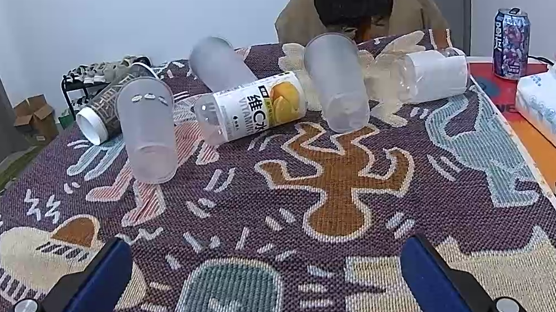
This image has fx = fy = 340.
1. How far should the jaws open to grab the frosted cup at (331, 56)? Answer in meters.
0.064
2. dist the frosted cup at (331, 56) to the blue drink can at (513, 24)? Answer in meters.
0.310
